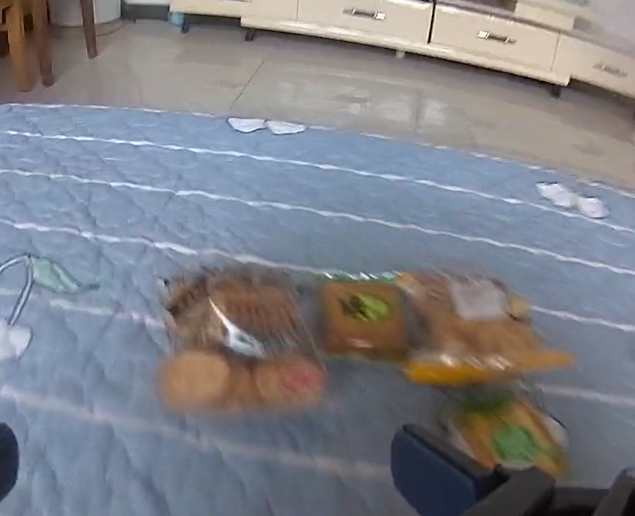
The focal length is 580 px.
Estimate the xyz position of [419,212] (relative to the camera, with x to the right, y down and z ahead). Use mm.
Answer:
(76, -33, 420)

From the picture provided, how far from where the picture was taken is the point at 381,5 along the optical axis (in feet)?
7.588

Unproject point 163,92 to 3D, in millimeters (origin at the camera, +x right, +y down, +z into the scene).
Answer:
(-513, -576, 1894)

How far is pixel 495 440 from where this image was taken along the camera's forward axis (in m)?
0.239

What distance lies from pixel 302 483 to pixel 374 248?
0.181 m

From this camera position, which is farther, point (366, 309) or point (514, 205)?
point (514, 205)

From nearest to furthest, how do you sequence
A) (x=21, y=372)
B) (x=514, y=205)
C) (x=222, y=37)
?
(x=21, y=372), (x=514, y=205), (x=222, y=37)

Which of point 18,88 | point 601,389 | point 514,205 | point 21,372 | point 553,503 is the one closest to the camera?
point 553,503

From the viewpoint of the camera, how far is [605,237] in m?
0.437

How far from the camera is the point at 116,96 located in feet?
6.012

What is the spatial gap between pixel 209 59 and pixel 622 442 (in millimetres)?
2253

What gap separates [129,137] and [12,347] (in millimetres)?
248

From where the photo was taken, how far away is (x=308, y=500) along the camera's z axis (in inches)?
8.83

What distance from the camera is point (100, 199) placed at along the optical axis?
38.4 cm

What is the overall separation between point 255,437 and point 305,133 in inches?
12.42

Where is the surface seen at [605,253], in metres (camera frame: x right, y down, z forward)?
(0.230, -0.007, 0.417)

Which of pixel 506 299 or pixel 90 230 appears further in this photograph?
pixel 90 230

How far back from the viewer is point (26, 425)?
0.749 feet

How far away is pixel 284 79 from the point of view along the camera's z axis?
2.121 meters

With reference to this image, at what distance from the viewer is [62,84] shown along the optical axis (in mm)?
1874

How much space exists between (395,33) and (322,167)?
214.1 cm

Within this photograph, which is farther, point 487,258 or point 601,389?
point 487,258

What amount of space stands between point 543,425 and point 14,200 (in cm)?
36.5
